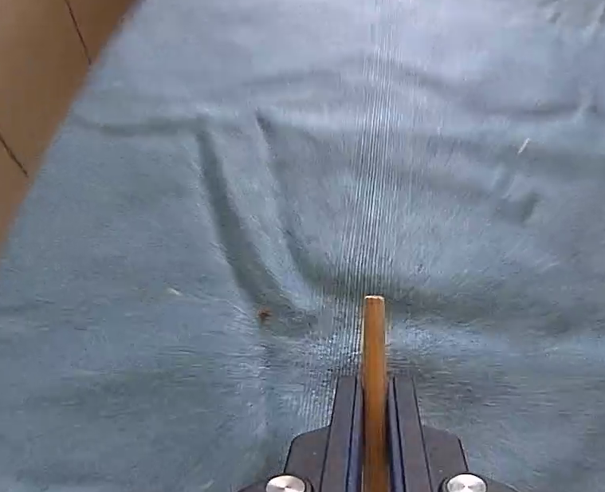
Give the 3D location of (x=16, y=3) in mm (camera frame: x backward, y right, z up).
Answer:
(-841, -644, 523)

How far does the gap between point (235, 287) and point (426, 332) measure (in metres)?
0.075

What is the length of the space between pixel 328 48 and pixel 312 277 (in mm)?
141

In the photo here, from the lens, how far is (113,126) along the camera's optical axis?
0.777 feet

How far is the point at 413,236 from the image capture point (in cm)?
19.5

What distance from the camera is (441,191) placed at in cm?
20.5

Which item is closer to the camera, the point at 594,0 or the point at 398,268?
the point at 398,268

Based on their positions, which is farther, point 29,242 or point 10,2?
point 10,2

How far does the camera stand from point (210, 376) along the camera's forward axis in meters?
0.170

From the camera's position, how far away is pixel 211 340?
17.7 cm

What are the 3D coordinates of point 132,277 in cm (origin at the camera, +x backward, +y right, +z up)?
(-19.2, -7.0, -1.2)

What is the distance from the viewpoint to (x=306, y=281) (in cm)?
18.7

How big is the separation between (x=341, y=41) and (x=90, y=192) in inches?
6.19

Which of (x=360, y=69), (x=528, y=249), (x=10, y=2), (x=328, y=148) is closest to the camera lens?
(x=528, y=249)

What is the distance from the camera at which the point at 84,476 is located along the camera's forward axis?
0.152 meters

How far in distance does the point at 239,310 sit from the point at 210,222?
0.043 m

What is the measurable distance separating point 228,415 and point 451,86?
192mm

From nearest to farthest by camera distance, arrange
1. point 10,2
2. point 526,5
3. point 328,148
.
point 328,148 < point 526,5 < point 10,2

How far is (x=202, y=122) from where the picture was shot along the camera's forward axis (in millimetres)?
233

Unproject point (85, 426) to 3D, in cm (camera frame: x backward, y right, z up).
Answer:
(-16.2, -8.3, -6.5)

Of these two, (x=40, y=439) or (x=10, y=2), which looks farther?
(x=10, y=2)

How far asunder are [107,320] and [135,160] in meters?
0.080

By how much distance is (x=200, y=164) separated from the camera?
0.721ft
